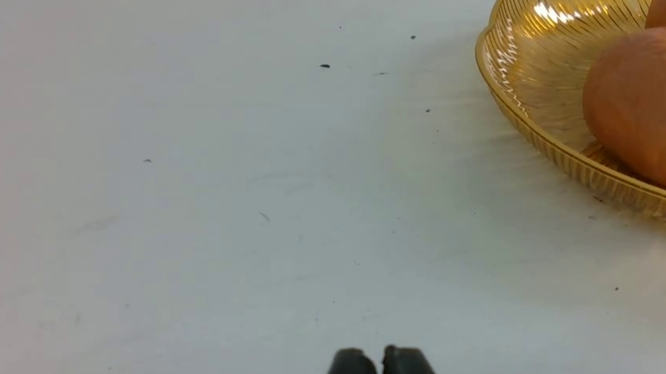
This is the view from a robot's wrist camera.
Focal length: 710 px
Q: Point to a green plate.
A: No green plate visible
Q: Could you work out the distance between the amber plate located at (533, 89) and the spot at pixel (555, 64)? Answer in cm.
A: 2.9 centimetres
